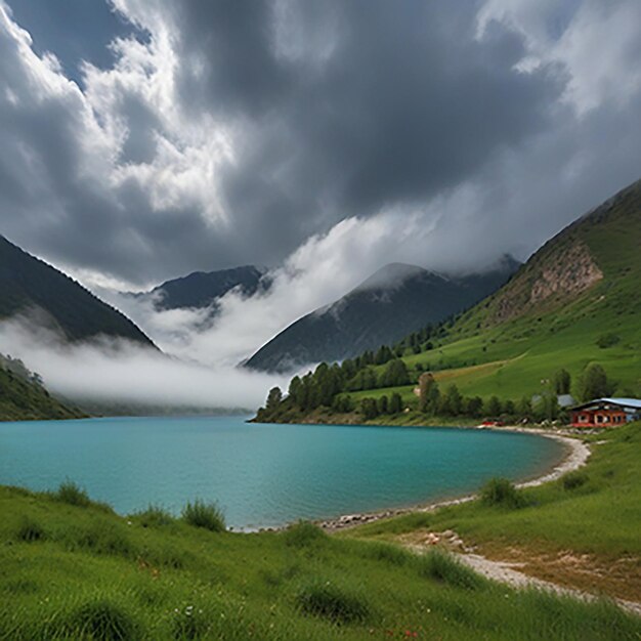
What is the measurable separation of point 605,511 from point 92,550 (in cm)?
2303

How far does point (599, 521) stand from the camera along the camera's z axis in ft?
68.0

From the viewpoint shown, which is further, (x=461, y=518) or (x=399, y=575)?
(x=461, y=518)

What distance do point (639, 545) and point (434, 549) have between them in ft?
25.8

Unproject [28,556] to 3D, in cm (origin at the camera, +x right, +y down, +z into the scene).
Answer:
(-737, 595, 1128)

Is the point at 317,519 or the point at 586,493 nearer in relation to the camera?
the point at 586,493

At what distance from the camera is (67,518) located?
16.8 meters

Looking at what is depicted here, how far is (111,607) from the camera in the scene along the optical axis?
624 cm

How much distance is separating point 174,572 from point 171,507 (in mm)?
29769

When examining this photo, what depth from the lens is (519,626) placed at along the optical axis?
28.4 feet

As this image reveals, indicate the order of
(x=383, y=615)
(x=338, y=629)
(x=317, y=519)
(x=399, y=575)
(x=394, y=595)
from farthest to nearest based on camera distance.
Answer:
(x=317, y=519)
(x=399, y=575)
(x=394, y=595)
(x=383, y=615)
(x=338, y=629)

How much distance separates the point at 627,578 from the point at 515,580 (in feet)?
11.4

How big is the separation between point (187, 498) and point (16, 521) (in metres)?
30.2

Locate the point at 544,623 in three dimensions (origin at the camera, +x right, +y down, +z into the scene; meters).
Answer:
(4.27, 5.78, 8.55)

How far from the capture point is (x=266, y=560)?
16.0 m

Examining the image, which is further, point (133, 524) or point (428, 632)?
point (133, 524)

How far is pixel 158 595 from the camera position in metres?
8.43

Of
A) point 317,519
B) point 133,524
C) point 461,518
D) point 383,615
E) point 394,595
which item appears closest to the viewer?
point 383,615

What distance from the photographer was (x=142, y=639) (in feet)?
19.7

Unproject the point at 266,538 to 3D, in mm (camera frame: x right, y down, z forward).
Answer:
(-2497, 10107, 20781)

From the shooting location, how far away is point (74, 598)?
6938mm

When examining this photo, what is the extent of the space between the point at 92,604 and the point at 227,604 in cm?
235

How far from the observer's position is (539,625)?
8.70 meters
